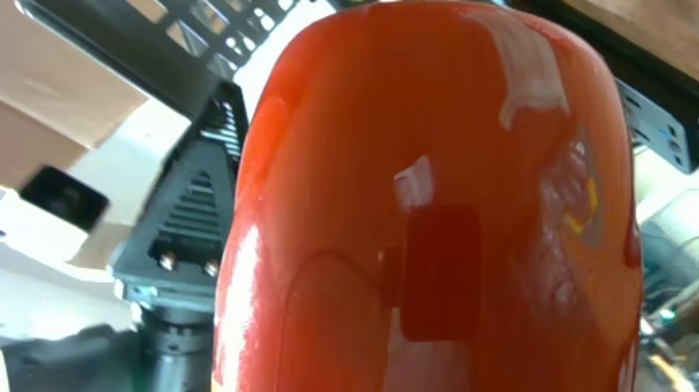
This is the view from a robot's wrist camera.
In camera coordinates, pixel (533, 160) has a depth of 63 millimetres.
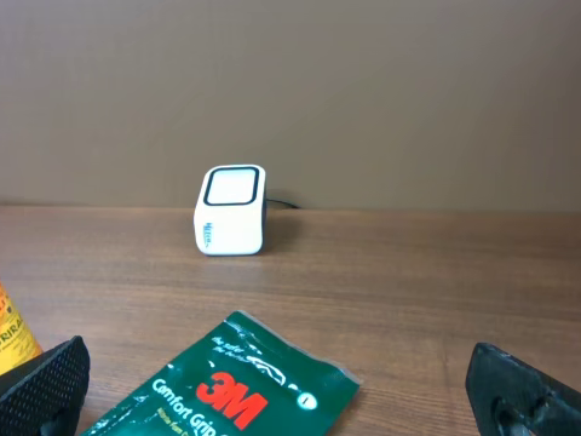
In camera coordinates, pixel (407, 417) has a depth of 291 millimetres.
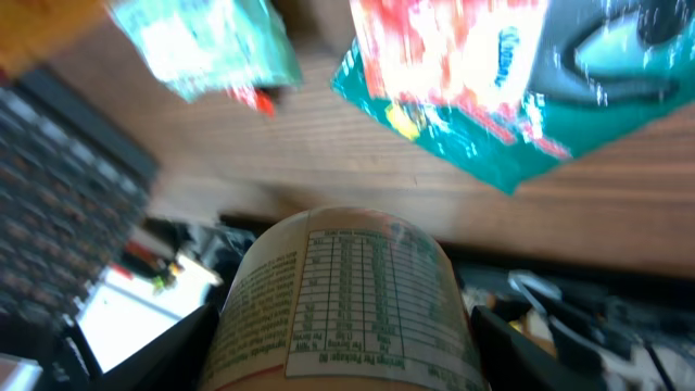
In camera coordinates, pixel (202, 181) has a depth of 509 millimetres.
